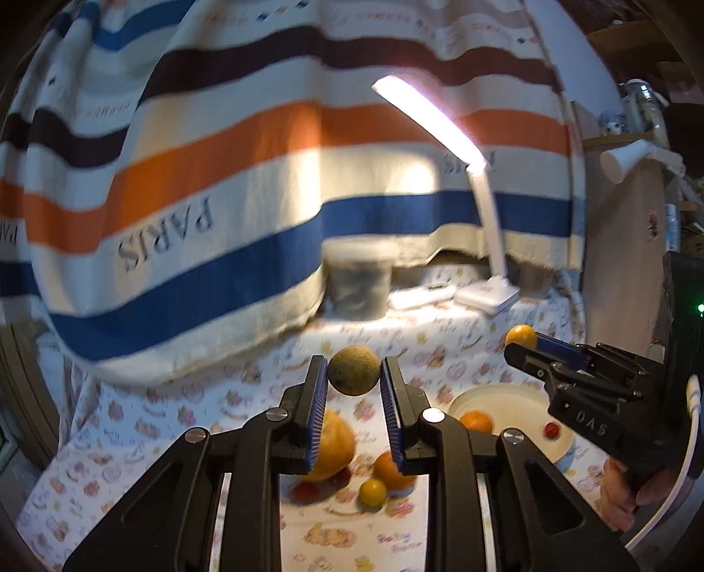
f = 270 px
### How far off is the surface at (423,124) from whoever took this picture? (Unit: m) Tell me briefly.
The estimated depth of the surface at (423,124) from the camera is 0.255m.

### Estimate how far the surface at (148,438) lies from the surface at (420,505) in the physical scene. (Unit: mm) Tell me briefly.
The real-world distance between the surface at (420,505) and the surface at (148,438) is approximately 381mm.

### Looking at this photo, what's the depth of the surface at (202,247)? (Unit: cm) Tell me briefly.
In camera coordinates, the surface at (202,247) has a depth of 25.6cm.

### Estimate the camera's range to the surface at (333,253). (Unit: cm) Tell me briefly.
Seen from the camera, the surface at (333,253) lies at a depth of 33.5cm.

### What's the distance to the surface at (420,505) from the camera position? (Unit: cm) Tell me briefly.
From the lens, the surface at (420,505) is about 21.1cm away.

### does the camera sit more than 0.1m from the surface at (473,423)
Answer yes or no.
Yes.

